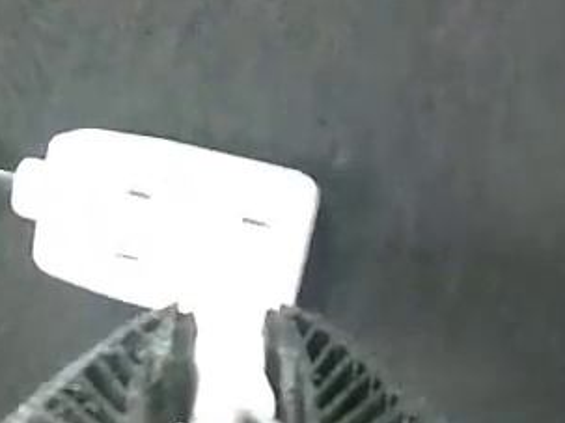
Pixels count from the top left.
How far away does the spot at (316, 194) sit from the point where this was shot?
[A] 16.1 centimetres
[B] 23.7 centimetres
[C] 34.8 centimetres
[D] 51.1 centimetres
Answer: A
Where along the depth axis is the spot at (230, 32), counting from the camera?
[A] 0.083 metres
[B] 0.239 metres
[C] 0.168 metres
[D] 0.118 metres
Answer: C
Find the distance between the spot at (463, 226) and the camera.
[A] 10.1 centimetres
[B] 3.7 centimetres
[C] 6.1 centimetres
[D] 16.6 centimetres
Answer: D
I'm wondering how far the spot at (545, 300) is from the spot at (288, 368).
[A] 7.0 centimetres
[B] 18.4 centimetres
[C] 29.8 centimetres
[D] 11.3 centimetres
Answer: A
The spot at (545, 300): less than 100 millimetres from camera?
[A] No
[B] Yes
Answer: A
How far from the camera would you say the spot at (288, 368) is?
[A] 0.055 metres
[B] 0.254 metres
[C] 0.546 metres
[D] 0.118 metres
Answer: D
